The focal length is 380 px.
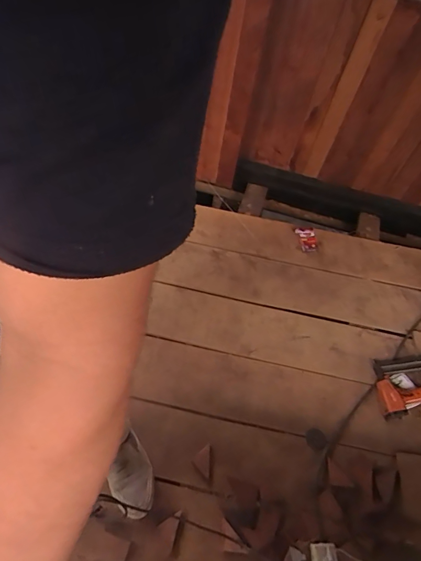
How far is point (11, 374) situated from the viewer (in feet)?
0.67

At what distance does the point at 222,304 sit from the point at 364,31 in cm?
89.3

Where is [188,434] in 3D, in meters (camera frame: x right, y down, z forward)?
(-0.061, 0.421, 1.032)

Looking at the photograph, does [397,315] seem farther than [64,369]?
Yes

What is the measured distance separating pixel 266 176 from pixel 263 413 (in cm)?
93.5

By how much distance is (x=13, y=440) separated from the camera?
7.80 inches

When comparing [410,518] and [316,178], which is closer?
[410,518]

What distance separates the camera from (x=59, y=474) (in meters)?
0.20

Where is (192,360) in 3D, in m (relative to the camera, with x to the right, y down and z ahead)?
(-0.053, 0.242, 1.139)

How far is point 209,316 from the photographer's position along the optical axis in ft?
3.99

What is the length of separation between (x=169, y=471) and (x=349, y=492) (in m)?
0.47

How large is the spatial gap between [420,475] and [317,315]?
1.725ft

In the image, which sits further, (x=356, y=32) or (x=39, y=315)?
(x=356, y=32)

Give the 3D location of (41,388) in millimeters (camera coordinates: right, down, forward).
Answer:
(-86, 55, 191)

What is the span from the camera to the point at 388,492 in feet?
3.34

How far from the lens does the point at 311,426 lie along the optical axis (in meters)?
1.09

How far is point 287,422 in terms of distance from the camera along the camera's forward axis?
1095 mm

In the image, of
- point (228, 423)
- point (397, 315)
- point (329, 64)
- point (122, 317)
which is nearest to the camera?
point (122, 317)

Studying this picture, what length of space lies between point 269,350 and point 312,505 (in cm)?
42.7

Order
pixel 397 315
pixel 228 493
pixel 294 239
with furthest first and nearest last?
pixel 294 239
pixel 397 315
pixel 228 493

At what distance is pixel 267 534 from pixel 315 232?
983 millimetres

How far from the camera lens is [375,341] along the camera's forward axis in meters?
1.25

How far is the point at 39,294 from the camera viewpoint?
0.530ft
